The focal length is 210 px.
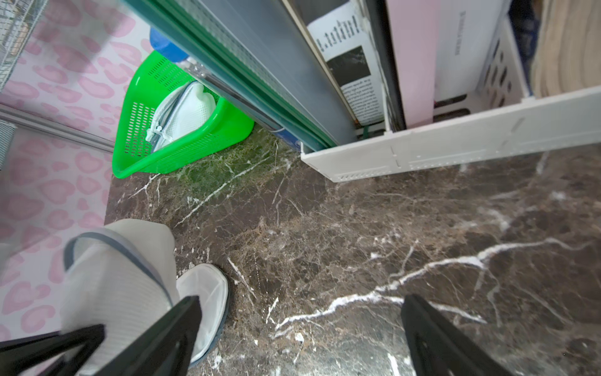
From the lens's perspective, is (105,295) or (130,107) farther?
(130,107)

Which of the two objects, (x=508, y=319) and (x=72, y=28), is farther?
(x=72, y=28)

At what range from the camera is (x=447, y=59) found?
176 mm

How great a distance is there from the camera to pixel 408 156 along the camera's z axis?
0.658ft

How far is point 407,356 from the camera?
205 mm

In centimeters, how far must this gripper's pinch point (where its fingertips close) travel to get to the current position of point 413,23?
13.3

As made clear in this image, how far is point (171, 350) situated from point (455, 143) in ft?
0.724

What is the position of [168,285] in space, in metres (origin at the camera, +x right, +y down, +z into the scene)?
(-0.155, 0.108, 0.251)

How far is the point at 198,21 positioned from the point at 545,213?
0.280m

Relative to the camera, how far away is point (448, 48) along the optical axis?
0.167 m

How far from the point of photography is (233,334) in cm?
31.9

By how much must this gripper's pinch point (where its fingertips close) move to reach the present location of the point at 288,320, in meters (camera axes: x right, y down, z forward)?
(-0.013, 0.111, 0.182)

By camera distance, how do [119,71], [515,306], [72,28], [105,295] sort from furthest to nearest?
[119,71]
[72,28]
[105,295]
[515,306]

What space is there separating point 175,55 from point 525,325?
0.340 meters

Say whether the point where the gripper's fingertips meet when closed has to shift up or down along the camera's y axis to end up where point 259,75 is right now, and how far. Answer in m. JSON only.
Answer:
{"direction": "up", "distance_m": 0.111}

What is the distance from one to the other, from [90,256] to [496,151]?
0.396 meters

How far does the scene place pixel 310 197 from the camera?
0.298 metres

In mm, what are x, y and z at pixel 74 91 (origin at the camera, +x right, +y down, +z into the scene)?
(-604, -243, 566)

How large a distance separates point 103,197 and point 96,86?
0.355 metres

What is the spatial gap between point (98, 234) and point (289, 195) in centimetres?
22.1

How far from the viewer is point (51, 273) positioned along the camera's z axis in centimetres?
59.2

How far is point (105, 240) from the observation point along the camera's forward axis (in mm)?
217

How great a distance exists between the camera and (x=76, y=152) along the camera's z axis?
0.697 metres

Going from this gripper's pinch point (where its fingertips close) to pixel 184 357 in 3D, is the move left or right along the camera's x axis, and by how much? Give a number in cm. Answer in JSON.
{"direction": "left", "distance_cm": 4.4}

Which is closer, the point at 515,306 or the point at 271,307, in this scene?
the point at 515,306

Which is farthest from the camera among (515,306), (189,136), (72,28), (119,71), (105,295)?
(119,71)

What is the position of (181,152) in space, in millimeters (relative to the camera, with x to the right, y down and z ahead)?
(-214, -63, 387)
